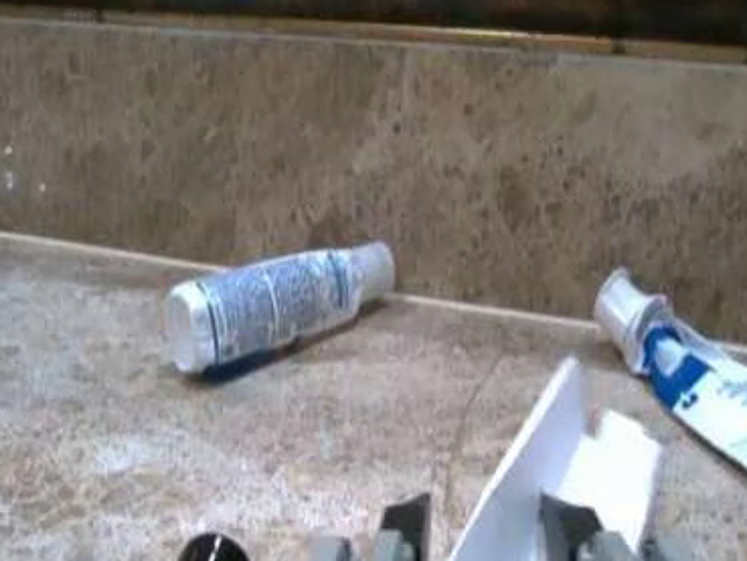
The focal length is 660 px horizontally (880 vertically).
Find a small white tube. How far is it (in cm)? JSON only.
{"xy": [235, 312], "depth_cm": 33.2}
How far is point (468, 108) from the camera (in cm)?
40.1
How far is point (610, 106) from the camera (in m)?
0.382
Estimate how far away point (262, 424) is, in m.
0.308
